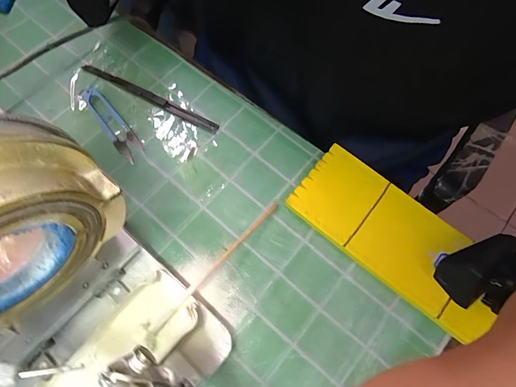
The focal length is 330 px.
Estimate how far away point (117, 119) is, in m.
0.344
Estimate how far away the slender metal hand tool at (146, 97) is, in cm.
36.1
